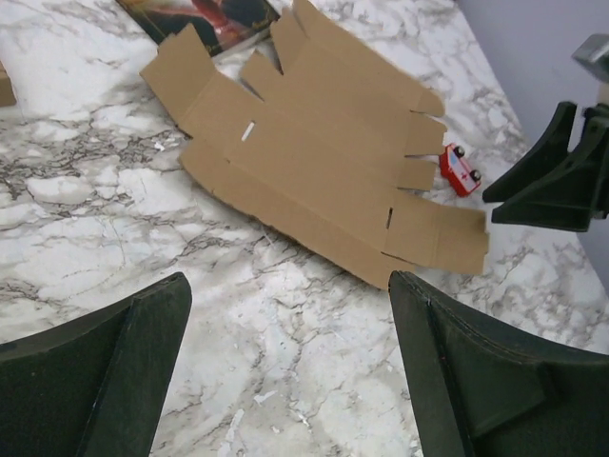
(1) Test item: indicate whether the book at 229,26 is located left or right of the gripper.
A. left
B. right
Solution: A
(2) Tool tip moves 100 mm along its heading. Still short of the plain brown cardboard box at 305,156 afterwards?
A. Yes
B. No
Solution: A
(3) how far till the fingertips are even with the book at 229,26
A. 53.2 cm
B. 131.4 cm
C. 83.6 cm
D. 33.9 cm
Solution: D
